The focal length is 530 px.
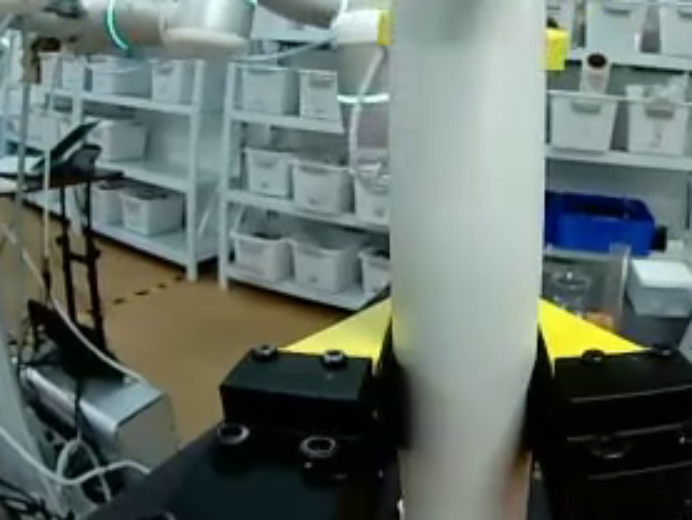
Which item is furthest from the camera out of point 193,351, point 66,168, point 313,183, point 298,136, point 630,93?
point 298,136

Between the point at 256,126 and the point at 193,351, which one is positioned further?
the point at 256,126

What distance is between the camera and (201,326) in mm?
2430

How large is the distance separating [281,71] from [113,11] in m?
1.738

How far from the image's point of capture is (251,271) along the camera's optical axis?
277.8cm

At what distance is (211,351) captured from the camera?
7.302ft

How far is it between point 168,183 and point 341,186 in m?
1.171

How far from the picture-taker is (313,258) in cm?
260.2

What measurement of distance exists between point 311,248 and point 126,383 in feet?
4.750

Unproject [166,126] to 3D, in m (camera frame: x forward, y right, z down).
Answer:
(3.443, -1.274, -0.840)

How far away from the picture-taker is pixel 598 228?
1950mm

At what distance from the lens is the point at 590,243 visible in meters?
1.981

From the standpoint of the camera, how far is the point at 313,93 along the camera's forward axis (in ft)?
8.046

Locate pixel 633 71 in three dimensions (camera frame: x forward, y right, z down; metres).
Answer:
(1.926, 1.237, -0.782)

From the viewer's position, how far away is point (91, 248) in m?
1.813

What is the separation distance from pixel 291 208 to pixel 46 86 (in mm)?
2480

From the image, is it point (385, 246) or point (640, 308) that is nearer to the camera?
point (640, 308)
